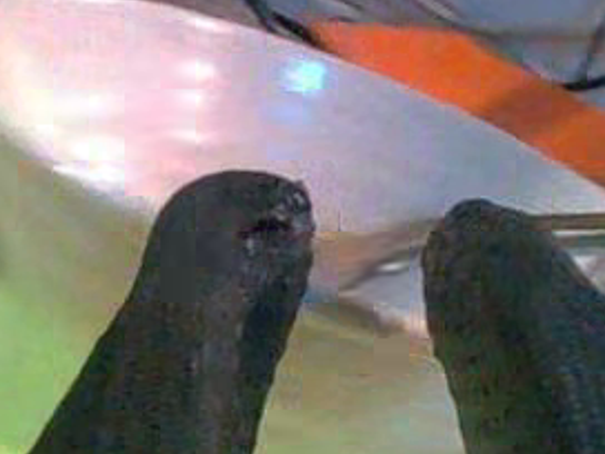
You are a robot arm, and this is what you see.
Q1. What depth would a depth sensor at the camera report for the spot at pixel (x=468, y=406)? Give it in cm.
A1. 8.7 cm.

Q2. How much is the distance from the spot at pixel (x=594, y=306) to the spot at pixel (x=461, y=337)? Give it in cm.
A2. 1.6 cm.

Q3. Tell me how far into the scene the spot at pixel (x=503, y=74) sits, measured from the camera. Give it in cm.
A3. 45.0 cm.

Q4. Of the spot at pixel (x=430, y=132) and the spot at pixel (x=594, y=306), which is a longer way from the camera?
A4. The spot at pixel (x=430, y=132).

